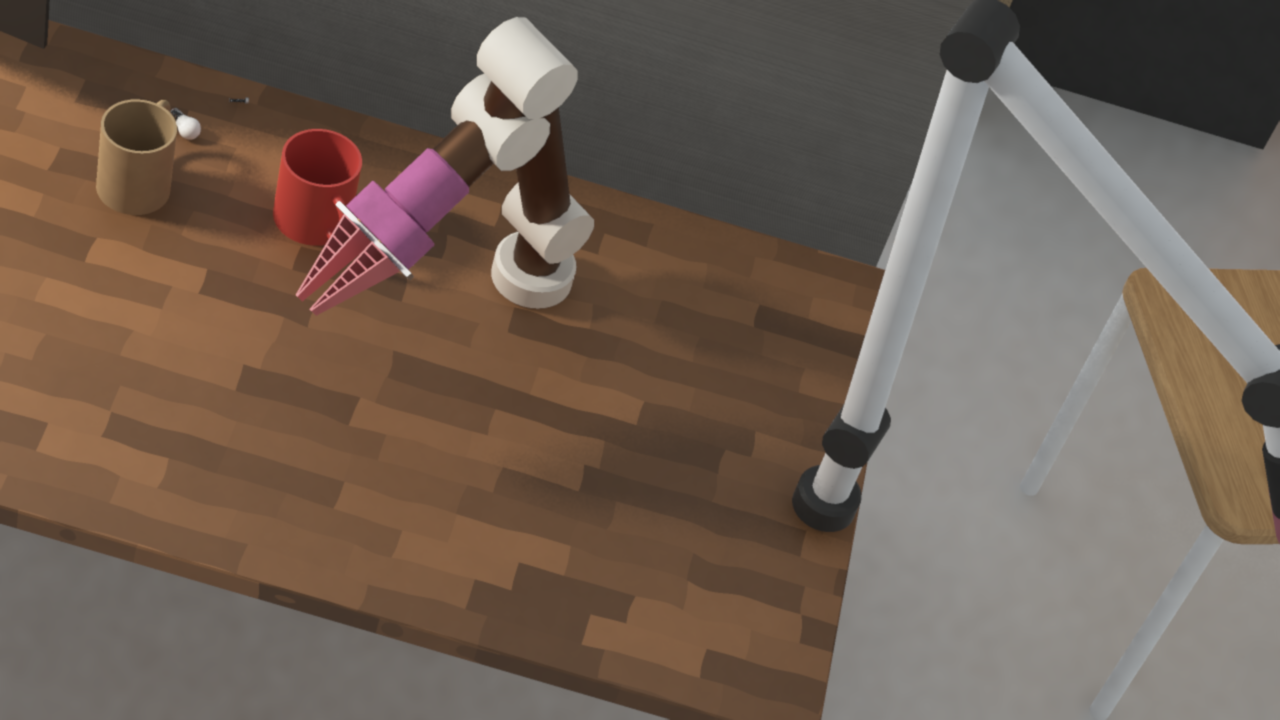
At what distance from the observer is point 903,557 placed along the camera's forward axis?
3.63 meters

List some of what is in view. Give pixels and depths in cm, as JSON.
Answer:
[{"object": "mug", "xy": [315, 184], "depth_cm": 276.5}]

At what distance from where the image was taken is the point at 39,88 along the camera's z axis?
2.90 metres

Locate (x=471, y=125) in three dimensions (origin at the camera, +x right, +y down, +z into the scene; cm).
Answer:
(-16.8, -23.4, 258.3)

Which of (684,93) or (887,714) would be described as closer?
(684,93)

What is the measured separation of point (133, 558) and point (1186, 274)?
1.05 m

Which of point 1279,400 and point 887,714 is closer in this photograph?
point 1279,400

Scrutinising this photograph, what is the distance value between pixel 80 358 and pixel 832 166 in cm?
104.7

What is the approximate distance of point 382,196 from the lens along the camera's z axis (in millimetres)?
2580

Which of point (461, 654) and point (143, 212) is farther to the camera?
point (143, 212)

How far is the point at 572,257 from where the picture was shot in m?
2.86

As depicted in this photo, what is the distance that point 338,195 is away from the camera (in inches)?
109.40

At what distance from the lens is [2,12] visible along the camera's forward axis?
2.78 metres

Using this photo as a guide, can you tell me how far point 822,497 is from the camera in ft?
8.89

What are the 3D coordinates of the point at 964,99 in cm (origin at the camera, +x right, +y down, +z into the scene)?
(28.8, -23.1, 229.0)

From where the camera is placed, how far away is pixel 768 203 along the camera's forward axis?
3.34 m

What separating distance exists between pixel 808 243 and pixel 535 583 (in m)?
0.92

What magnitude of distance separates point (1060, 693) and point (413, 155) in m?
1.23
